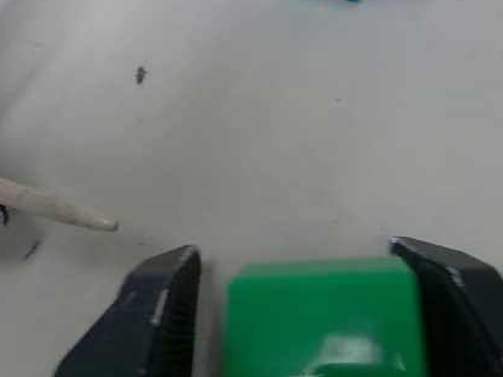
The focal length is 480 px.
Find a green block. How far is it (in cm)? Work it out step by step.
Pixel: (325, 369)
Opposite edges: (224, 353), (424, 353)
Span in pixels = 424 - 224 = 200 px
True span ~ 3.1 cm
Distance = focal length * true span / span in pixels = 480 * 3.1 / 200 = 7.4 cm
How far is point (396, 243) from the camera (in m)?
0.107
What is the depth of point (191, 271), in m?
0.100
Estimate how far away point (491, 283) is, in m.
0.073
